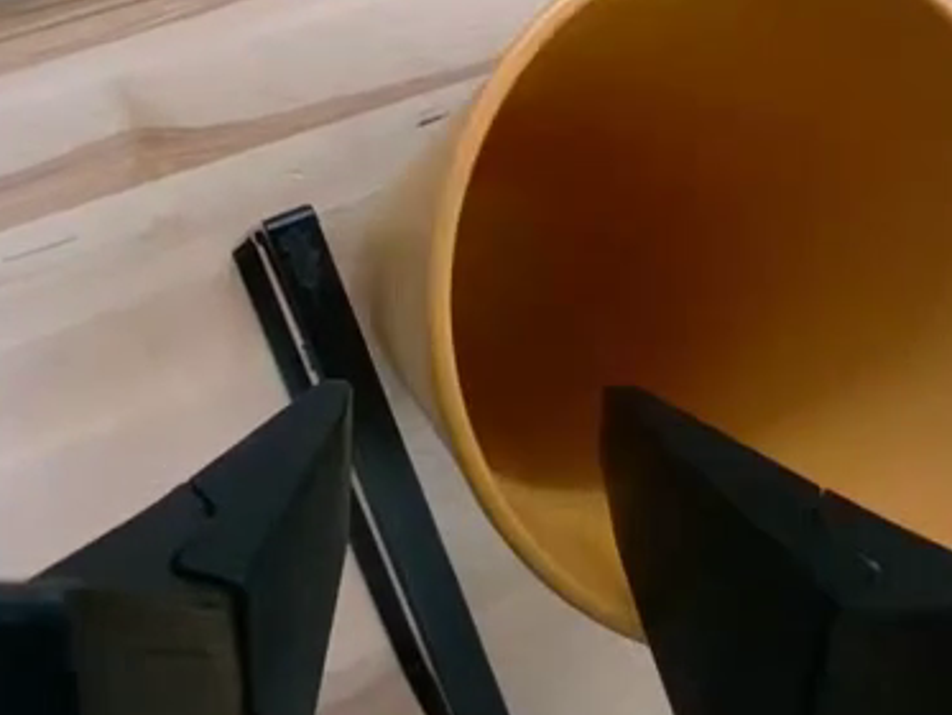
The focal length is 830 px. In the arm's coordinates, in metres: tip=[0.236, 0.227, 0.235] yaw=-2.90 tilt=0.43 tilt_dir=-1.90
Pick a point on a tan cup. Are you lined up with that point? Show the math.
Tan cup: pixel (726, 218)
Where the gripper would land: (301, 333)
Gap right in the image ≈ 0.060 m
Gap up in the image ≈ 0.031 m
Image right, in the arm's axes = (cos(yaw), sin(yaw)) = (cos(-2.90), sin(-2.90)) = (-0.971, -0.239)
Image up, in the arm's axes = (-sin(yaw), cos(yaw)) = (0.239, -0.971)
Move = gap right · image right + gap up · image up = 0.060 · (-0.971, -0.239) + 0.031 · (0.239, -0.971) = (-0.051, -0.044) m
Goal = tip + move = (0.236, 0.227) + (-0.051, -0.044) = (0.185, 0.183) m
Distance to move = √((-0.051)² + (-0.044)²) = 0.067 m
Lined up (within 0.02 m)? 0.067 ≥ 0.02, so no
